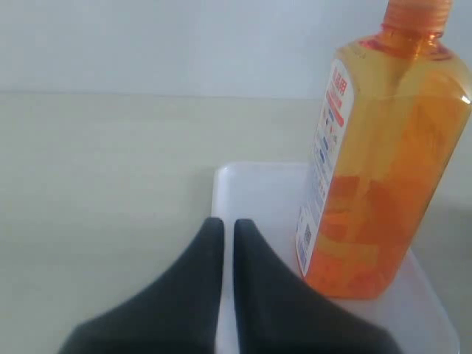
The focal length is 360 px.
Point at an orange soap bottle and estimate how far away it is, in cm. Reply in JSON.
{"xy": [383, 163], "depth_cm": 24.8}
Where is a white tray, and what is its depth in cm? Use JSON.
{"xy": [254, 192], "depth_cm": 46.1}
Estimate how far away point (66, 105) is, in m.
0.669
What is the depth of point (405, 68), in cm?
22.6
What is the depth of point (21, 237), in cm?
38.6
